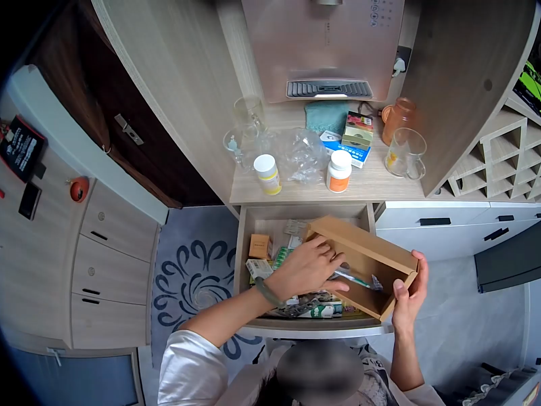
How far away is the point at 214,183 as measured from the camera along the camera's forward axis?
0.460 metres

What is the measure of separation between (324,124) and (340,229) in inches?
13.77

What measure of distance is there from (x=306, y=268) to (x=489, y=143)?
0.431 m

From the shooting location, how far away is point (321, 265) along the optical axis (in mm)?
334

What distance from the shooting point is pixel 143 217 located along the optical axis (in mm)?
1531

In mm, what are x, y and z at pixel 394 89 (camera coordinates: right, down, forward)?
(373, -367, 494)

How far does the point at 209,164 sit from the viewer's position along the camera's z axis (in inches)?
16.62

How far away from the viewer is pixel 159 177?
1379 mm

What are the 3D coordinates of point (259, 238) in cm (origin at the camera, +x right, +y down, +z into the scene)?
(-2.9, 9.3, 55.0)

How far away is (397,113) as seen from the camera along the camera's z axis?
1.386 ft

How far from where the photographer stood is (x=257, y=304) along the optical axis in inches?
11.83

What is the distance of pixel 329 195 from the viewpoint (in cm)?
47.6

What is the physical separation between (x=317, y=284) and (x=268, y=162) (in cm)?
25.3

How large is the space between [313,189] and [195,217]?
5.006ft

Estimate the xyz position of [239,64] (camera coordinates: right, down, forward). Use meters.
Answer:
(-0.105, -0.406, 0.509)

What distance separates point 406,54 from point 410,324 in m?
0.653

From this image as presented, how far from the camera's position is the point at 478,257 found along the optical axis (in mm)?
1040

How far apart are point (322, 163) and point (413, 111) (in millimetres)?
276
